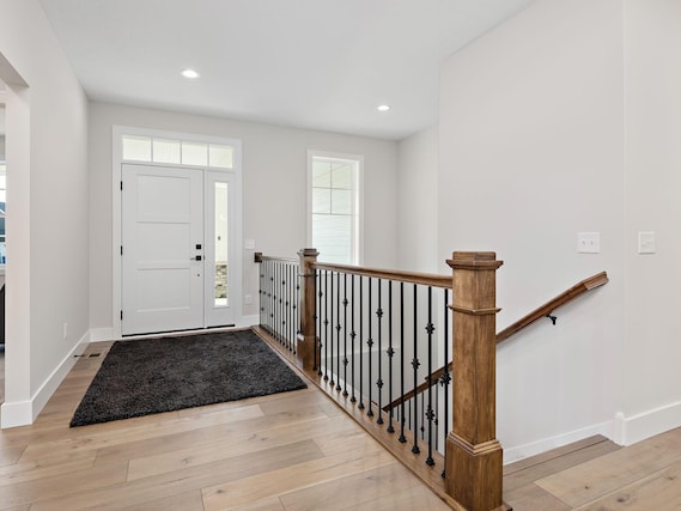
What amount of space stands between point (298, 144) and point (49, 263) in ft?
10.9

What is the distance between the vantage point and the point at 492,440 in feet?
5.01

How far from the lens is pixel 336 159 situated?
17.8 feet

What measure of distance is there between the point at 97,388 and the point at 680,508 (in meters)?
3.32

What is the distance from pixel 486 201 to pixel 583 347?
3.93ft

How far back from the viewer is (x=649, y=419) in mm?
2187

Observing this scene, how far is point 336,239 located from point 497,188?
2.90 metres

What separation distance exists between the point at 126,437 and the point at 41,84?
2293 mm

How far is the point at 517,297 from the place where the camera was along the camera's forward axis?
272 centimetres

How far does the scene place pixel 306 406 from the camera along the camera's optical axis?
96.5 inches

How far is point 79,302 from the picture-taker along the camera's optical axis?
3605 mm

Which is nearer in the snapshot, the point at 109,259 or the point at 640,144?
the point at 640,144

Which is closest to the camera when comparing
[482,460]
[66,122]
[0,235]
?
[482,460]

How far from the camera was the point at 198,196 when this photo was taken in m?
4.55

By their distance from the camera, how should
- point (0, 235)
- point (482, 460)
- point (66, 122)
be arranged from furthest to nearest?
1. point (0, 235)
2. point (66, 122)
3. point (482, 460)

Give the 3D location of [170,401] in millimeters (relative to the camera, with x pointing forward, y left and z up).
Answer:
(2478, 1130, -969)

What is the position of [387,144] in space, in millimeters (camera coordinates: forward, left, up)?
(5740, -694, 1673)

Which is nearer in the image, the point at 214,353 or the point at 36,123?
the point at 36,123

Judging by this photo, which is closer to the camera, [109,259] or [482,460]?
[482,460]

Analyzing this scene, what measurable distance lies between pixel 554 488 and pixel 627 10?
2436mm

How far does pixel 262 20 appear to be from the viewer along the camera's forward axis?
2.73m

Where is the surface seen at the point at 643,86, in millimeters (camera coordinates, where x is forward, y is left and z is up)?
(2159, -1662, 929)

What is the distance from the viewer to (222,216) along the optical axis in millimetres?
4721
